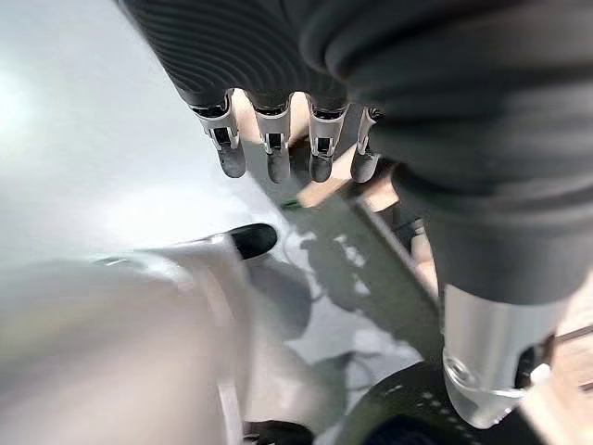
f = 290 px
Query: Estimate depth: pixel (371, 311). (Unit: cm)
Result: The depth is 71.3 cm.
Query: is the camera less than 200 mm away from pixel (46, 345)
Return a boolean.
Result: true
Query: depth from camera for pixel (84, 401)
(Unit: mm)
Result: 92 mm or so.
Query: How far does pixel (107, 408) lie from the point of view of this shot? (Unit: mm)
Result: The depth is 95 mm.
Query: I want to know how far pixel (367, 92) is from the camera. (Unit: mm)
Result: Around 60 mm.
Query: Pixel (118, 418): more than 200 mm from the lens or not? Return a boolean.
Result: false
